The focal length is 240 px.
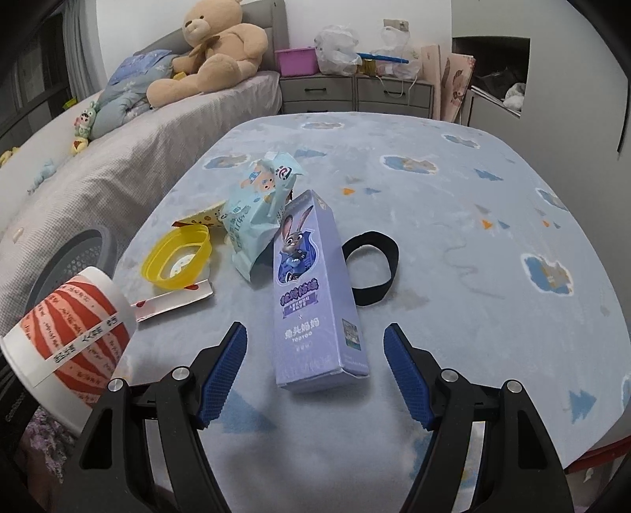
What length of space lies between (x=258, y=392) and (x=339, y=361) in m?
0.070

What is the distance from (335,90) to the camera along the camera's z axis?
3.814 ft

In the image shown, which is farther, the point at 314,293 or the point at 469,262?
the point at 469,262

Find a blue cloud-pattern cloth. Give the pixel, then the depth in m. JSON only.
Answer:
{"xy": [473, 237], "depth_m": 0.214}

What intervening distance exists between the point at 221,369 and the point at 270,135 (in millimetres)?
457

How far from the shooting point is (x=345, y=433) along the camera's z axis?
0.120 meters

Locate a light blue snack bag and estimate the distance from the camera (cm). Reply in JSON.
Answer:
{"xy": [256, 213], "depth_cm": 18.0}

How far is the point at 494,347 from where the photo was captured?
140 millimetres

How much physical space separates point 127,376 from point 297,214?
0.202 m

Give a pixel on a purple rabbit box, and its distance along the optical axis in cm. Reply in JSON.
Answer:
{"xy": [312, 292], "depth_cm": 13.7}

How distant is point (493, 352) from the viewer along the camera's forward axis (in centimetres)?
13.8

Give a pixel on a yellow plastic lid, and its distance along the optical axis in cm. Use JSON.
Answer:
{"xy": [178, 257], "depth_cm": 21.7}

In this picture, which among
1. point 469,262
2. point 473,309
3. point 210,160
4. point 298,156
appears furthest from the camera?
point 210,160

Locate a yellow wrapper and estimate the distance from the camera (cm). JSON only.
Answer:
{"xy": [201, 217], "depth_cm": 21.2}

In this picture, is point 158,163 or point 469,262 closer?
point 469,262

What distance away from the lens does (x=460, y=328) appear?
0.156m

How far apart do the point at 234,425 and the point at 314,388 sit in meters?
0.062

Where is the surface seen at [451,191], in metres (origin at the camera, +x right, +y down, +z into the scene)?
(0.175, -0.094, 0.268)

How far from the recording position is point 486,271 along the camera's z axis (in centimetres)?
18.6

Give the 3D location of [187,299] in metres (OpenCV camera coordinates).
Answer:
(-0.106, 0.029, 0.178)

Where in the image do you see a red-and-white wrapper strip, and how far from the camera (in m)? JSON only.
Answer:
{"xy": [174, 304], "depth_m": 0.175}

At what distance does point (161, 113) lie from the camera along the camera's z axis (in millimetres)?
643

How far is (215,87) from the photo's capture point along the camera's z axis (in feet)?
2.581
